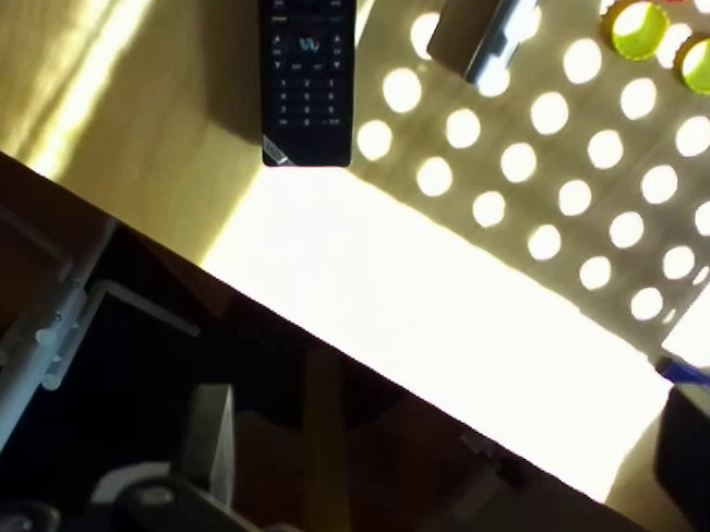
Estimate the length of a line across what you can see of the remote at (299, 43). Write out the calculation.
Real size ~ 5.5 cm
Edges: (259, 43), (355, 43)
Size in pixels = 355 - 259 = 96 px
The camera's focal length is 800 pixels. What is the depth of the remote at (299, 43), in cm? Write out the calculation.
Depth = focal length * real size / size in pixels = 800 * 5.5 / 96 = 45.8 cm
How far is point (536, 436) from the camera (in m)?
0.603
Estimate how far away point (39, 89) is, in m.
0.498
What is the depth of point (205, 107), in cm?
50.2
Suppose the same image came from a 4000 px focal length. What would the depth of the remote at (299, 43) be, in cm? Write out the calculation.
Depth = focal length * real size / size in pixels = 4000 * 5.5 / 96 = 229.2 cm
